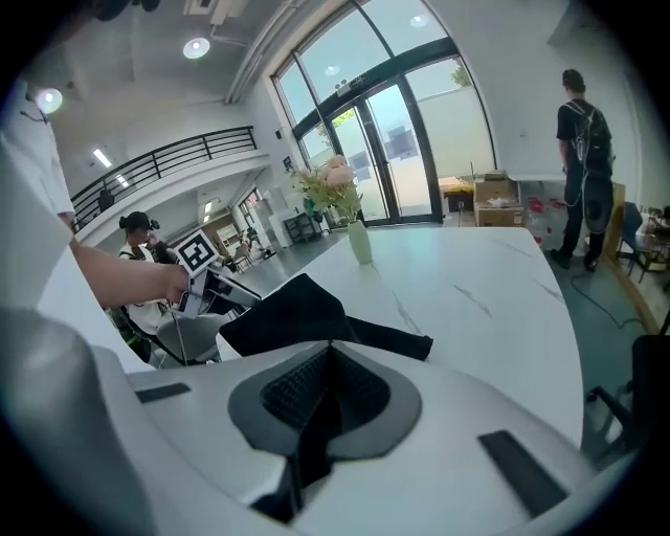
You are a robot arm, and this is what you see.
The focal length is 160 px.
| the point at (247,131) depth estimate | 3.36 m |
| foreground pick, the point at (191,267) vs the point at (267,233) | The point at (191,267) |
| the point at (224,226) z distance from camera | 4.98 m |
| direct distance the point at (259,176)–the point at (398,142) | 4.09 m |
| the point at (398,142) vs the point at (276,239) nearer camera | The point at (398,142) |
